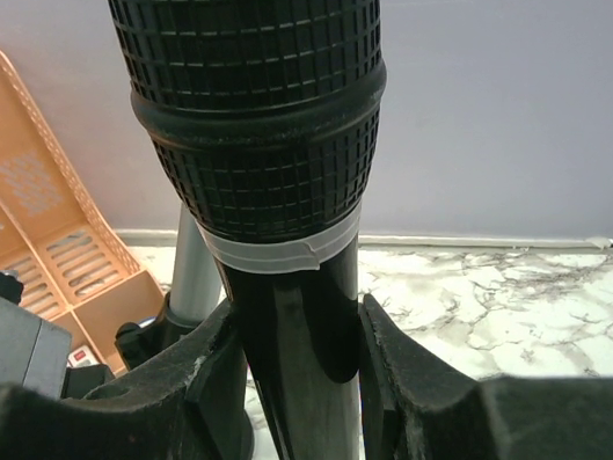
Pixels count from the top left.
- Depth reading at point [20, 265]?
- 0.647 m.
- As seen in the photo, which lies farther from the camera: point [28, 183] or point [598, 1]?
- Point [28, 183].
- I'd like the distance from the camera to point [597, 309].
- 0.500 m.
